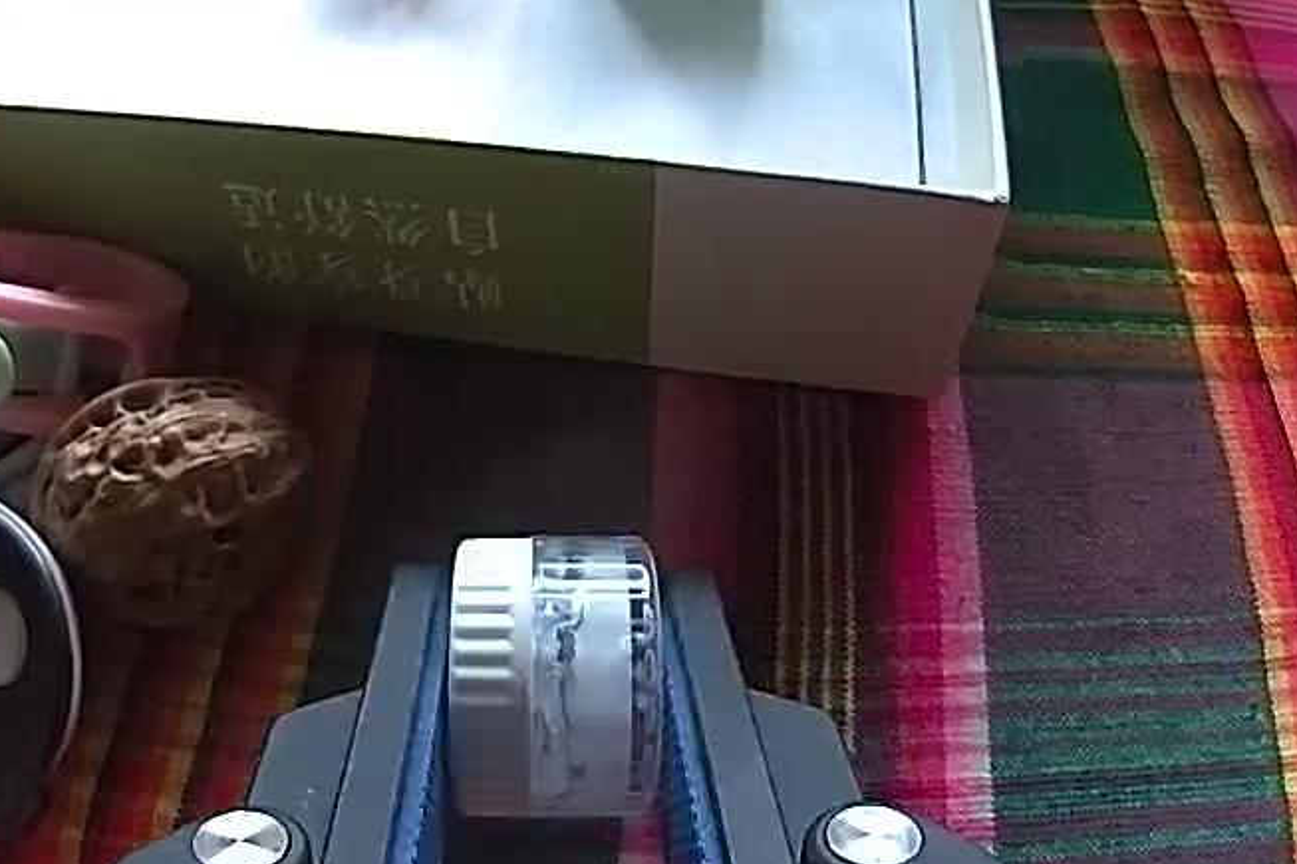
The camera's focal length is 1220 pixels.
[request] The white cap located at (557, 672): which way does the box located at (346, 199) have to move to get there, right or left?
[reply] right
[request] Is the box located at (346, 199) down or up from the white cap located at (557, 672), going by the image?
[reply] up
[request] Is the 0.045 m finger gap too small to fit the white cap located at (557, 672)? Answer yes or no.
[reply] no
